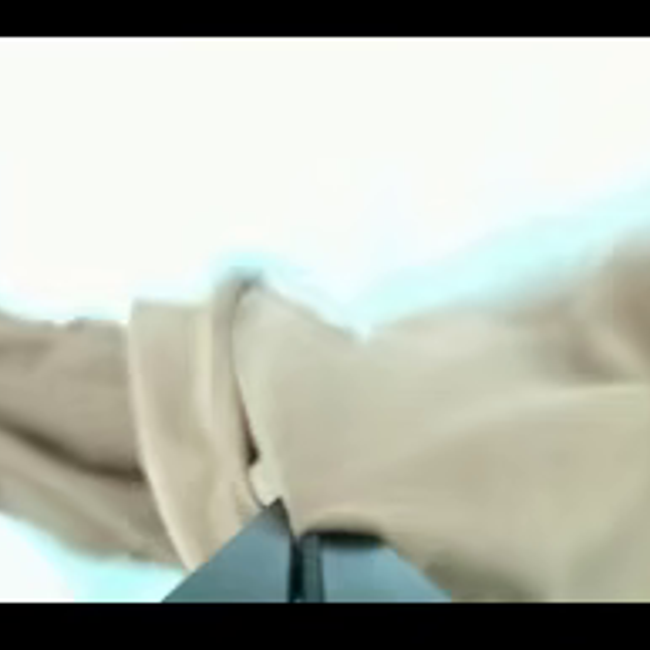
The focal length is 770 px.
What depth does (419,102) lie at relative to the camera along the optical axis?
1.229ft

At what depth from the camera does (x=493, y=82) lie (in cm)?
35.0

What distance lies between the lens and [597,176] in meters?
0.324

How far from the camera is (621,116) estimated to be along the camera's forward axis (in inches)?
12.48

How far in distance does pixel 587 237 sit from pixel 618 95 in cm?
5.6

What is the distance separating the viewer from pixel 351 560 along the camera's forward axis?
147 millimetres

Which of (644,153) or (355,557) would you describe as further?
(644,153)

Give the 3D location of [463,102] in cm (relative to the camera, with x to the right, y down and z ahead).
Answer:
(6.3, -10.1, 36.0)

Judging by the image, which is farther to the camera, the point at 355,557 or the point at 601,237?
the point at 601,237

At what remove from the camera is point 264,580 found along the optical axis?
137mm

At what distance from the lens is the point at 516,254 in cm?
34.8

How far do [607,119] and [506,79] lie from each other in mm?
50

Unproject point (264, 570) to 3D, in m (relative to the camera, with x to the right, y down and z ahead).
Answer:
(-0.011, 0.046, 0.142)

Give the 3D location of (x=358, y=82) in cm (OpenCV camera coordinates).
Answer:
(1.7, -12.2, 39.6)

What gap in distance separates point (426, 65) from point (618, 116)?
9.4cm

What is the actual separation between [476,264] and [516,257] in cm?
2.0

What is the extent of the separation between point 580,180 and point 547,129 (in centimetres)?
2.8

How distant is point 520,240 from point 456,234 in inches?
1.31

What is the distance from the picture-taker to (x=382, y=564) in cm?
14.6

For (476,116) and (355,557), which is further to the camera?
(476,116)

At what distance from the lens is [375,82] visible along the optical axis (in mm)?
389
